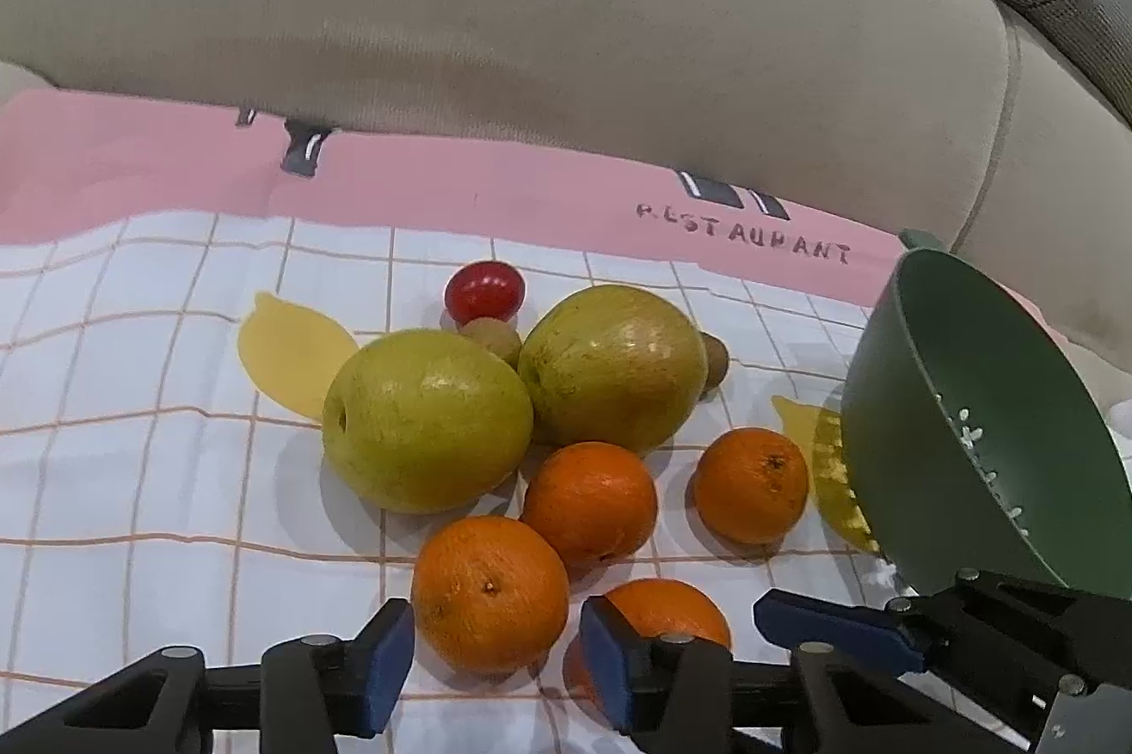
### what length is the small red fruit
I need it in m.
The actual length of the small red fruit is close to 0.03 m.

